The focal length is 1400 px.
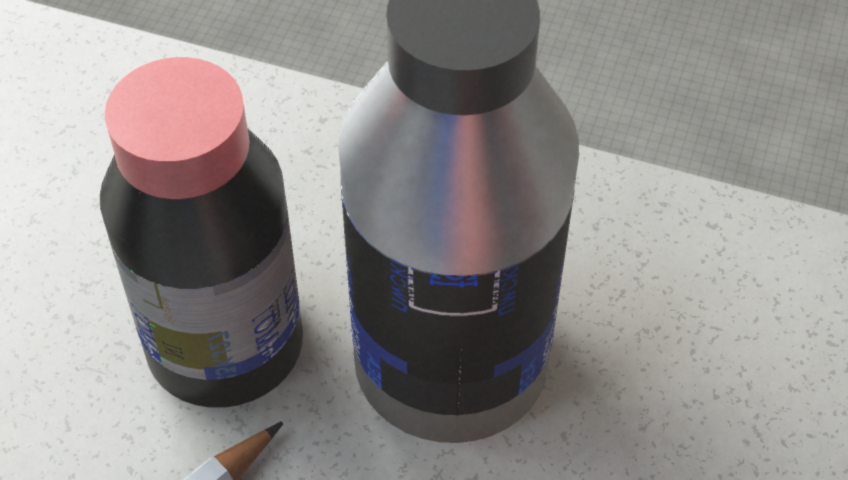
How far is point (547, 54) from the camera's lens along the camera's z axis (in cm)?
132.3

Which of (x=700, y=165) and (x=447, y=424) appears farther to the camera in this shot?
(x=700, y=165)

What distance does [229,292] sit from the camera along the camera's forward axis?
1.072 feet

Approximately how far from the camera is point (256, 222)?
12.51 inches

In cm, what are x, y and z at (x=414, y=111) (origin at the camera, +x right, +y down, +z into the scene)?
(-0.2, -2.6, 28.0)

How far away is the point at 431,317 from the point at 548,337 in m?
0.04

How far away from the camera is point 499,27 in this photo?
10.65 inches

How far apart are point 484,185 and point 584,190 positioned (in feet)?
0.43

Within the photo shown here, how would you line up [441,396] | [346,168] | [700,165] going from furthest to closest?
[700,165], [441,396], [346,168]

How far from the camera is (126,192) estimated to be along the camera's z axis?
31.1cm

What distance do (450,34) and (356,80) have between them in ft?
3.42

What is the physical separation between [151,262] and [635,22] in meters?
1.09

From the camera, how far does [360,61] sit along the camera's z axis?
131.7 cm

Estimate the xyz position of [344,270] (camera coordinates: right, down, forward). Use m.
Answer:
(-0.022, 0.009, 0.394)

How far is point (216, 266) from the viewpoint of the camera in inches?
12.49

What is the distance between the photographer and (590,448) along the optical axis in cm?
36.1

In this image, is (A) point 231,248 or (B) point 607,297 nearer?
(A) point 231,248

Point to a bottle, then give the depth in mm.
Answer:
(200, 234), 311 mm
